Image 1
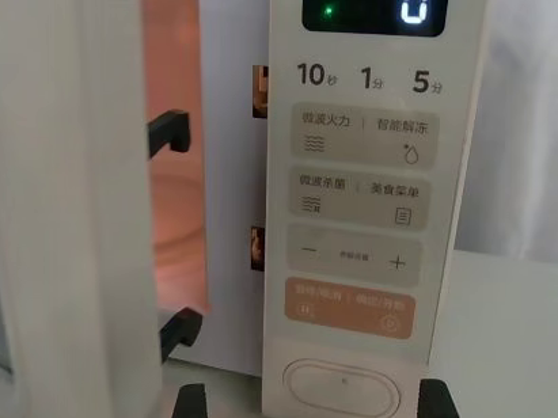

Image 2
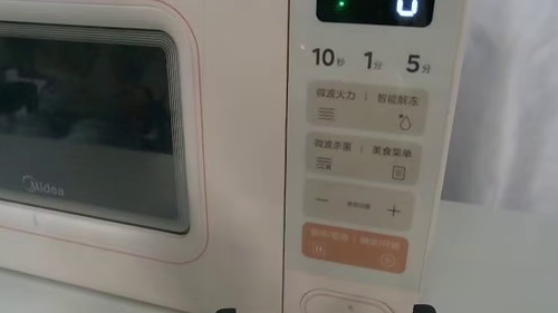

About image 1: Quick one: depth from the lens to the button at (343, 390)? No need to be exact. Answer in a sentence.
I'd say 10 inches.

